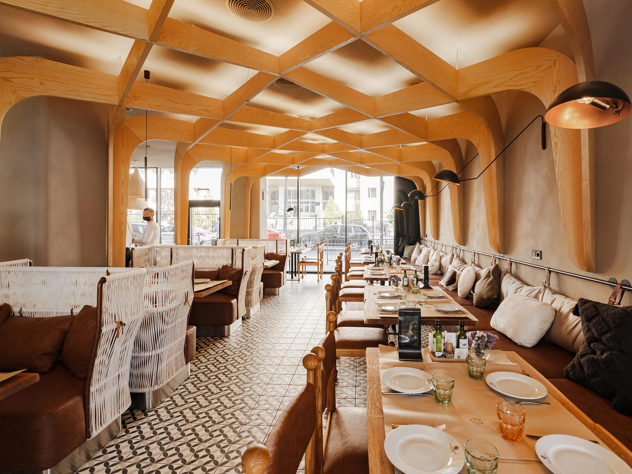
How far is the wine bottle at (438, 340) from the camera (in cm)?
159.2
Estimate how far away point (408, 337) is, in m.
1.54
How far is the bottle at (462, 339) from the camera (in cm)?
157.7
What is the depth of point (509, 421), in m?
0.93
